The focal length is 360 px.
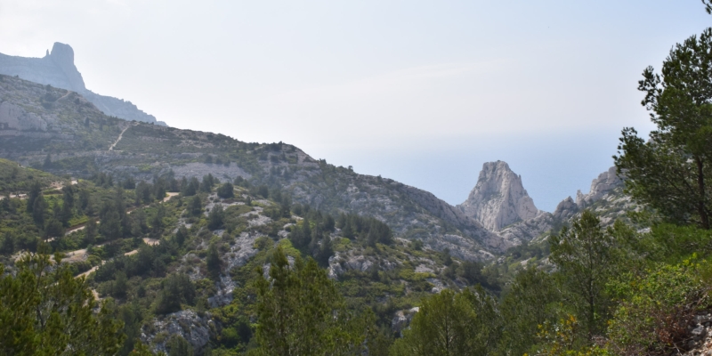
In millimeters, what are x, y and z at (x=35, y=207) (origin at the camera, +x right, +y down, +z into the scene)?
(-50961, 4736, 57156)

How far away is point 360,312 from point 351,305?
114 inches

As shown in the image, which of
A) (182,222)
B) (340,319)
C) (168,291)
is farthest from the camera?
(182,222)

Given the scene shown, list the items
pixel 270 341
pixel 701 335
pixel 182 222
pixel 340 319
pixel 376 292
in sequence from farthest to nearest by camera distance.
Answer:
pixel 182 222 > pixel 376 292 > pixel 340 319 > pixel 270 341 > pixel 701 335

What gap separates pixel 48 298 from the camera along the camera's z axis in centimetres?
1622

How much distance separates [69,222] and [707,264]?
7585cm

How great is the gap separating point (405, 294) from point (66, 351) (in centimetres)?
4759

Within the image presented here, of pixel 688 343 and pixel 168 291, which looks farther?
pixel 168 291

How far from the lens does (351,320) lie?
23234mm

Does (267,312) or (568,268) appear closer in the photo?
(267,312)

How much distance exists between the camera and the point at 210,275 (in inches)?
2064

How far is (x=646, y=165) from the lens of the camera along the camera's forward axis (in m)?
17.7

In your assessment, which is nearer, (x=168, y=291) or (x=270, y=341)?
(x=270, y=341)

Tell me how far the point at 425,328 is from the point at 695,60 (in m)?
19.9

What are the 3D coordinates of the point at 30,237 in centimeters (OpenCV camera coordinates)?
(-4367, 795, 4831)

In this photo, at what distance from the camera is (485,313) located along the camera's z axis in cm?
2786

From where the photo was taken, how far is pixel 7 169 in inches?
2975

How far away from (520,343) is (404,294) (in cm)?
3404

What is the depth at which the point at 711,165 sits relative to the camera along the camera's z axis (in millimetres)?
16406

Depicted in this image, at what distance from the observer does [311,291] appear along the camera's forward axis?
17.5m

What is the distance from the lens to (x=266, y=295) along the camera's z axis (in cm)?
1605

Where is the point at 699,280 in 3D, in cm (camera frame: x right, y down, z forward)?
(890, 267, 934)

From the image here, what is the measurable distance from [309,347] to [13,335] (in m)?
10.3
